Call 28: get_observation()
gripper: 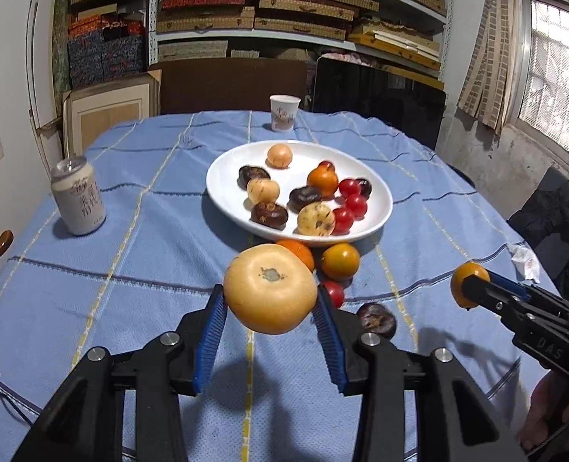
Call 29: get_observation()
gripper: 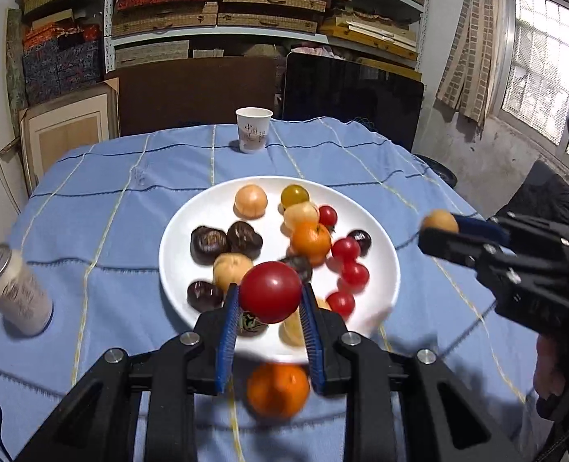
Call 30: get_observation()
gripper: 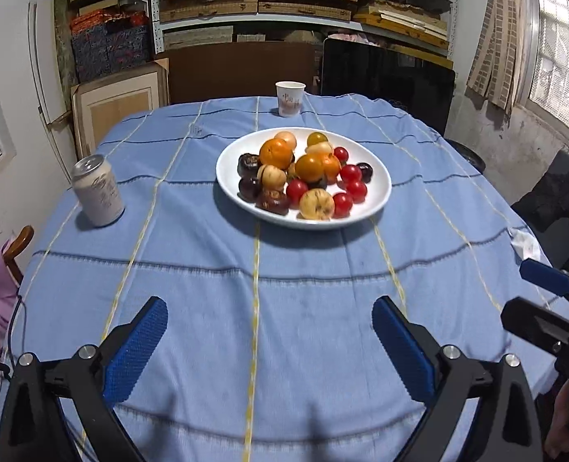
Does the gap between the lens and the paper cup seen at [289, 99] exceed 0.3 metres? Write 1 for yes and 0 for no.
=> 1
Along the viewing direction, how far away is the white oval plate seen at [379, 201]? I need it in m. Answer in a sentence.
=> In this image, the depth of the white oval plate seen at [379, 201] is roughly 0.315 metres.
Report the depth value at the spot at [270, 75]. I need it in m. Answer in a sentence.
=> In this image, the depth of the spot at [270, 75] is roughly 1.224 metres.
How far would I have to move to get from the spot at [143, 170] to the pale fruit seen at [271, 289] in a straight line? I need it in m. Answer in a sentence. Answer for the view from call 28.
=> Measured point to point, the spot at [143, 170] and the pale fruit seen at [271, 289] are 0.386 metres apart.
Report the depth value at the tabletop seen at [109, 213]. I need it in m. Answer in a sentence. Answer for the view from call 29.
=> The tabletop seen at [109, 213] sits 0.307 metres from the camera.
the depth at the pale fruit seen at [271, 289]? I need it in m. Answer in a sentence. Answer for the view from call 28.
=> The pale fruit seen at [271, 289] appears at a camera distance of 0.103 metres.
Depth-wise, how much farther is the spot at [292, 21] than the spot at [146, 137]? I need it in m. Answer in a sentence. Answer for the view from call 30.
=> Depth-wise, the spot at [292, 21] exceeds the spot at [146, 137] by 0.554 metres.
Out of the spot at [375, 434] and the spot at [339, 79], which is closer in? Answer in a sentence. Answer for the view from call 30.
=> Comparing how far the spot at [375, 434] and the spot at [339, 79] are from the camera, the nearer is the spot at [375, 434].
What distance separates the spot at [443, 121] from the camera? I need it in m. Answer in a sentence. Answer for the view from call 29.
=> Measured from the camera, the spot at [443, 121] is 1.348 metres away.
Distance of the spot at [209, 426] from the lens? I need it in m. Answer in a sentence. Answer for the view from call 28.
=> Along the camera's viewing axis, the spot at [209, 426] is 0.132 metres out.
